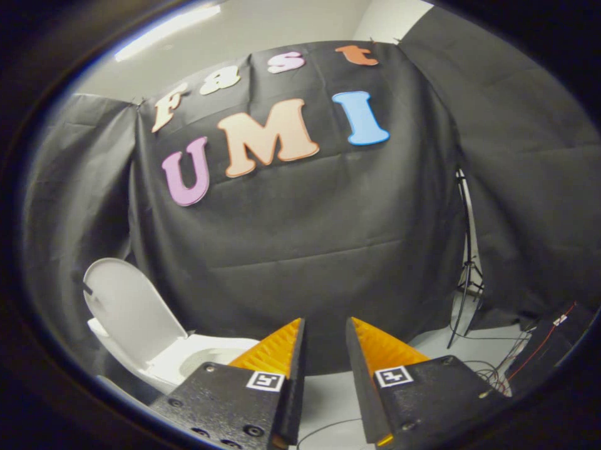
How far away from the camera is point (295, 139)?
698 millimetres

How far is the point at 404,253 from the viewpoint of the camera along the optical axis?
2.126 ft

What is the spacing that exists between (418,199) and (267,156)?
23.20 inches

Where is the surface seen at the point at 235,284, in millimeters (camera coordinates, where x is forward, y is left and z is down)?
(756, 272, 272)

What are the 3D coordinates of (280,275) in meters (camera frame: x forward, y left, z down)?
(0.716, 0.075, 0.210)

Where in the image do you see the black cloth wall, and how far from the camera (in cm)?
(310, 250), 69.6 cm

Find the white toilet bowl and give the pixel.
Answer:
[196,360]

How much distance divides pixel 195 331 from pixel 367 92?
1552 mm

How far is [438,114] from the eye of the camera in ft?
1.96

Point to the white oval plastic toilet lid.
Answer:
[128, 309]

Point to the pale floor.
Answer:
(329, 394)

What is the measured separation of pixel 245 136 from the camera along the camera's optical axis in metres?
0.73

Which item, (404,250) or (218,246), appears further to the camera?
(218,246)

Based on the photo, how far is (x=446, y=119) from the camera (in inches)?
23.23

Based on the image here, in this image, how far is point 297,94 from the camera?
681mm

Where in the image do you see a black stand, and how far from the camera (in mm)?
[469, 263], 674 mm

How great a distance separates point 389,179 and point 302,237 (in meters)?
0.39

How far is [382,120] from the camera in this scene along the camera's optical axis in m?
0.65

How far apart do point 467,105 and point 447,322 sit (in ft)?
4.13

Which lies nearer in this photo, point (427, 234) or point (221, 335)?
point (427, 234)

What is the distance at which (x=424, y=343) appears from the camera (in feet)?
2.30
